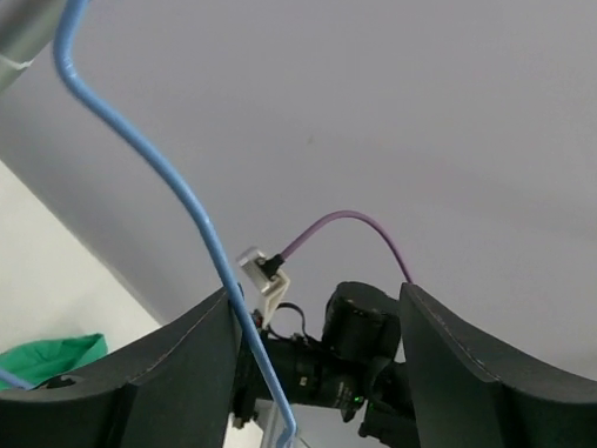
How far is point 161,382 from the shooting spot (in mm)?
78

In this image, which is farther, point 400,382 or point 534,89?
point 534,89

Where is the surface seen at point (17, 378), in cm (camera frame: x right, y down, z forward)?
(-28.8, 15.8, 48.1)

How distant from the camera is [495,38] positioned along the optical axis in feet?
1.720

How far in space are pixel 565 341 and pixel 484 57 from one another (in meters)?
0.444

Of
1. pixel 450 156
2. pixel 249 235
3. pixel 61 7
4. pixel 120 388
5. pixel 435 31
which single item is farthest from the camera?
pixel 249 235

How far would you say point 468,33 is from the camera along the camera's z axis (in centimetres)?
52.7

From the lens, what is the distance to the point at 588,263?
24.28 inches

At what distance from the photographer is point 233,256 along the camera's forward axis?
69.8 centimetres

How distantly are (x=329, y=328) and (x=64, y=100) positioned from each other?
0.486 metres

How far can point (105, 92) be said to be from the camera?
0.625 metres

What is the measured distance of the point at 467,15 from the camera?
520 mm

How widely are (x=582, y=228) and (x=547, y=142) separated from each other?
0.443 ft

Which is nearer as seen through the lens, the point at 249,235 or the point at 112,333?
the point at 112,333

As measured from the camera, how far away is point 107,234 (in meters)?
0.713

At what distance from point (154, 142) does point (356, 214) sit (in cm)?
29.2

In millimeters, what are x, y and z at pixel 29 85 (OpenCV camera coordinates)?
(-358, -185, 636)

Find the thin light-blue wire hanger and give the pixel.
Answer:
(169, 172)
